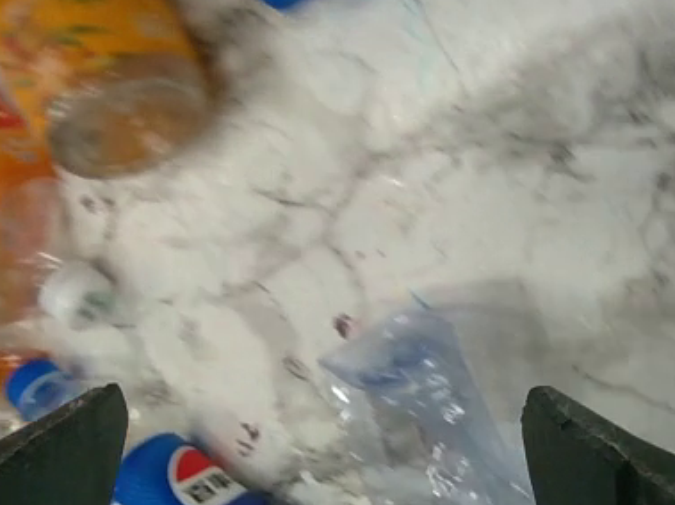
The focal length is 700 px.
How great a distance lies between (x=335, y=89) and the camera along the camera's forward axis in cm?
24.8

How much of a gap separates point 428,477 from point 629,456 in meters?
0.17

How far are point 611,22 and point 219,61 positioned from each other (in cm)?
14.5

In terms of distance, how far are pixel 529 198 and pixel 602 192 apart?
0.02 meters

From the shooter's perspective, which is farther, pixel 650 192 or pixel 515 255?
pixel 515 255

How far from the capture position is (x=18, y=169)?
335mm

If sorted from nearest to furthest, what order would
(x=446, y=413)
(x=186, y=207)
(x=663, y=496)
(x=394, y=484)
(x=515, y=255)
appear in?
(x=663, y=496), (x=515, y=255), (x=446, y=413), (x=394, y=484), (x=186, y=207)

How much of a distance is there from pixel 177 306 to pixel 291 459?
8.7 cm

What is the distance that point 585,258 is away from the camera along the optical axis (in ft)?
0.69

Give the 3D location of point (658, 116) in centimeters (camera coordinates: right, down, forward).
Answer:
(8.7, -3.7, 19.1)

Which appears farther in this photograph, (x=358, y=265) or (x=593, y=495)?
(x=358, y=265)

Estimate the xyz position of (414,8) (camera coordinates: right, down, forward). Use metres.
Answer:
(0.024, -0.076, 0.225)

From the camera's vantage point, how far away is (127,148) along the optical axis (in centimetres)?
26.3

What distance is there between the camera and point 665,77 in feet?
0.62

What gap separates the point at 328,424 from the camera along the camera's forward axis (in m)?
0.28

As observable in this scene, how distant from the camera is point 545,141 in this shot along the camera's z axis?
0.688 feet

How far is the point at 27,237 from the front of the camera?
0.35 m

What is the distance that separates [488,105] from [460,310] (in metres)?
0.07

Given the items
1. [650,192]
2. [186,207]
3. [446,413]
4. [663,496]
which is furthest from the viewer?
[186,207]

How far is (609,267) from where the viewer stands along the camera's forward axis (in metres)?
0.21

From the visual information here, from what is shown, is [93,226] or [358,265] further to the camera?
[93,226]

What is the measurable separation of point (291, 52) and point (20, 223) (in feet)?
0.56

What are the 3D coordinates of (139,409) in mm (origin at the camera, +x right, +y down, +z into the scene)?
(-102, 81, 355)
